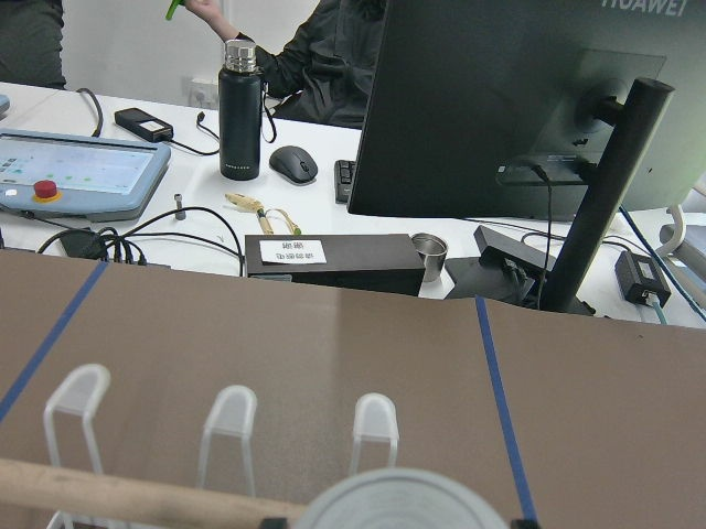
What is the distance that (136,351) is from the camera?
17.43 inches

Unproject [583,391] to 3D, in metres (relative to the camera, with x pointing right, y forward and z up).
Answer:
(0.213, 0.476, -0.121)

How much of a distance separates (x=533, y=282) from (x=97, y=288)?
0.55 metres

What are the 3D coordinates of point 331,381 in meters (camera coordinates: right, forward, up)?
(-0.020, 0.444, -0.104)

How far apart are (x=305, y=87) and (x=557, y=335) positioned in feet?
3.67

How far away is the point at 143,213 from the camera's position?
0.78 metres

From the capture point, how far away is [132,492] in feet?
0.57

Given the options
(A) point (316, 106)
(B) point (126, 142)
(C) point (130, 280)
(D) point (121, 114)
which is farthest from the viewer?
(A) point (316, 106)

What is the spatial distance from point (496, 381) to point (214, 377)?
25.3 cm

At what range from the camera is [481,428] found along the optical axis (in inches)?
16.84

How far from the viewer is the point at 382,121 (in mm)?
536

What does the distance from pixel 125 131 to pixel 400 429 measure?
84.9cm

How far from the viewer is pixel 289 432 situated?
399mm

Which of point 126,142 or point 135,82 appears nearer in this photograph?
point 126,142

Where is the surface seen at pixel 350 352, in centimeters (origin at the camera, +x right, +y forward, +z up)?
(-0.4, 47.6, -8.3)

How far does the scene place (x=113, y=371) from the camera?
1.383 ft

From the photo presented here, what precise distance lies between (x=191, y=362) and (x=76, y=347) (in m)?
0.10

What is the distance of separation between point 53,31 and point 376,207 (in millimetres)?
1224

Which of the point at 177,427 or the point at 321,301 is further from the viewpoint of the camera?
the point at 321,301

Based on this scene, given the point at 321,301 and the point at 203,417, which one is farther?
the point at 321,301

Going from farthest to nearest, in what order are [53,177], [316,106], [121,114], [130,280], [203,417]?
[316,106]
[121,114]
[53,177]
[130,280]
[203,417]

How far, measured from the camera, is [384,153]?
562 mm

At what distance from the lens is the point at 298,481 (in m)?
0.37
